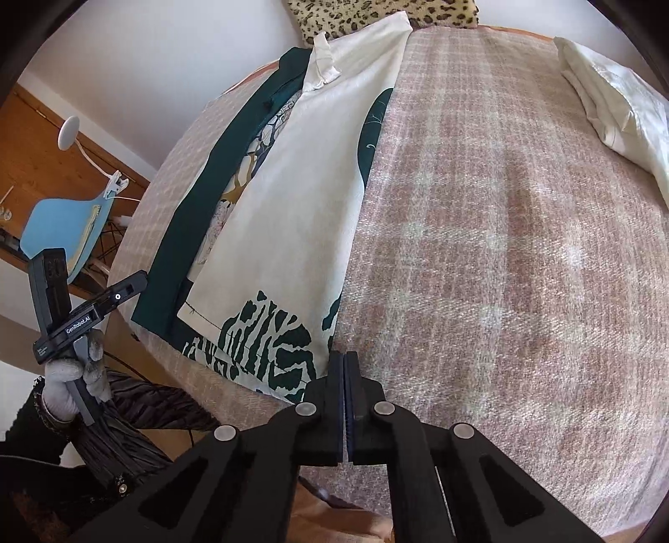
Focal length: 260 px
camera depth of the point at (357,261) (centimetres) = 13.3
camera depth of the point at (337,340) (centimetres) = 12.6
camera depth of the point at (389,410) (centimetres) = 7.4
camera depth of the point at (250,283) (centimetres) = 16.2
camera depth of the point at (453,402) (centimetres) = 9.3
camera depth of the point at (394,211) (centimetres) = 13.4
